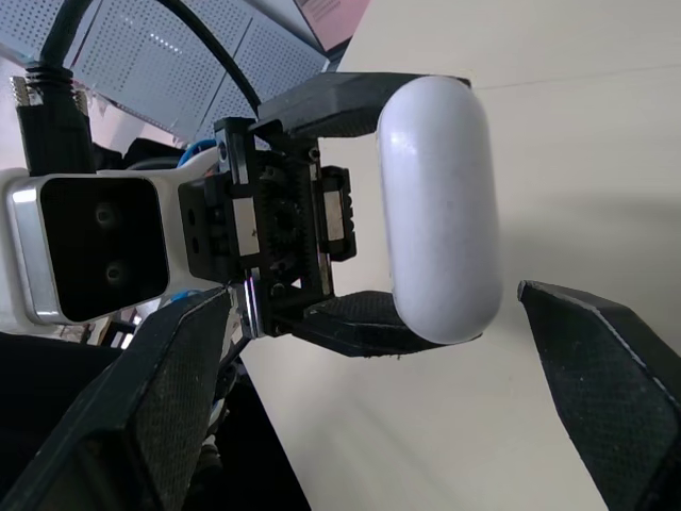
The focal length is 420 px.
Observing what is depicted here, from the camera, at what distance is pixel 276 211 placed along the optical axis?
0.146m

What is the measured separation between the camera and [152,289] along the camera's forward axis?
138mm

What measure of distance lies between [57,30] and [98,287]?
8.0cm

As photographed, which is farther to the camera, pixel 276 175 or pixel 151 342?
pixel 276 175

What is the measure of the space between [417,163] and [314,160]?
8.0 cm

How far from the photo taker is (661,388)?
0.059 metres

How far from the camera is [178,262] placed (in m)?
0.146

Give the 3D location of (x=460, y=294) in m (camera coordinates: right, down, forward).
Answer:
(0.022, 0.007, 0.078)

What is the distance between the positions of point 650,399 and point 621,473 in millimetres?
15

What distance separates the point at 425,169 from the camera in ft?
0.244

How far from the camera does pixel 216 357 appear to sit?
0.092 metres

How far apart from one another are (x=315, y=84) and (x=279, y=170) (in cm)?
4.8

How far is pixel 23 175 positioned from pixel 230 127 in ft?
0.199

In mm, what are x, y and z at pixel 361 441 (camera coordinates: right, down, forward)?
(14, 146, 329)

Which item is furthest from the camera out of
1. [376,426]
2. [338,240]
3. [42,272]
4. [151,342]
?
[376,426]

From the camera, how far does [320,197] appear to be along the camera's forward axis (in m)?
0.153

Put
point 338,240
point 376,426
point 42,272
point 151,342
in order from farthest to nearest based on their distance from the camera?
point 376,426 → point 338,240 → point 42,272 → point 151,342

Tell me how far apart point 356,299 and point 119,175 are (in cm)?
8.9

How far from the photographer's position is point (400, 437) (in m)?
0.299

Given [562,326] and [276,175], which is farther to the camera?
[276,175]

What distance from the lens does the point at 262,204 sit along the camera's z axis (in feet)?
0.461

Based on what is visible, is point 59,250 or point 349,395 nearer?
point 59,250

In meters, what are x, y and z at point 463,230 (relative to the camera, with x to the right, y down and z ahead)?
(0.022, -0.005, 0.076)
